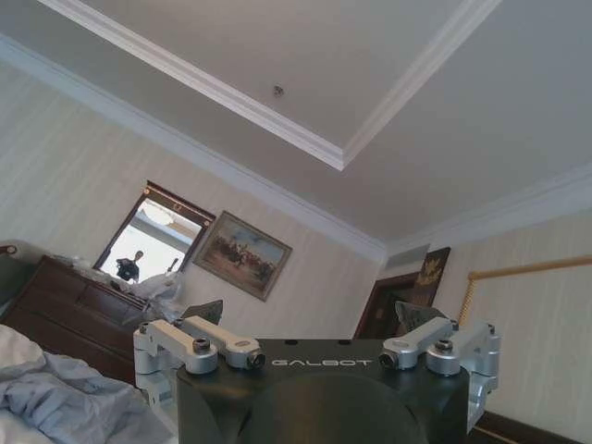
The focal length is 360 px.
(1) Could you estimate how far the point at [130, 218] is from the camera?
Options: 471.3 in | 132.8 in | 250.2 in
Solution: 132.8 in
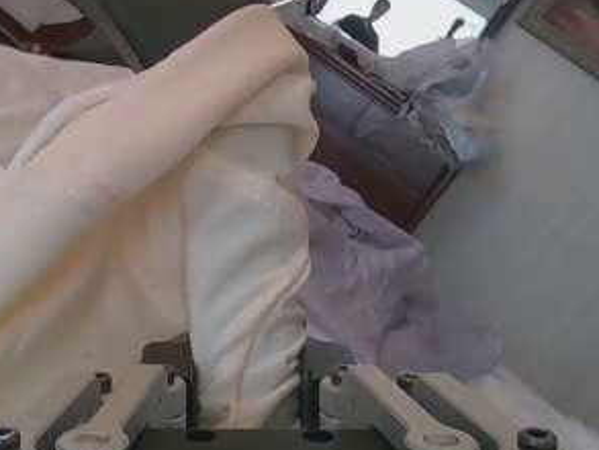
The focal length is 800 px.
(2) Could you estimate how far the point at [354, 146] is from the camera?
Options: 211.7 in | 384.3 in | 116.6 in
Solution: 116.6 in
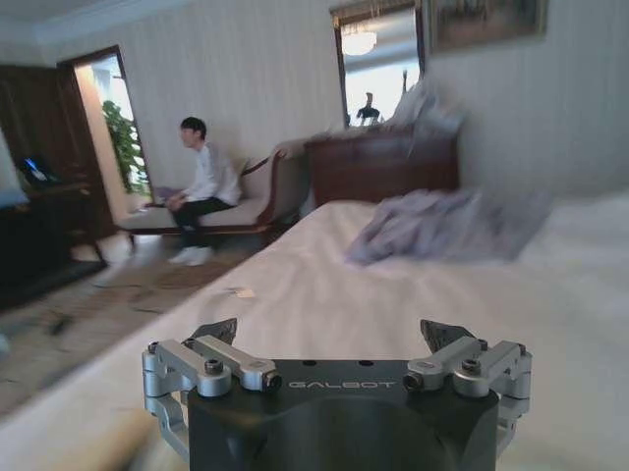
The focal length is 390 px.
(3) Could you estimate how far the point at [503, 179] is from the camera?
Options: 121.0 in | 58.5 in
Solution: 121.0 in
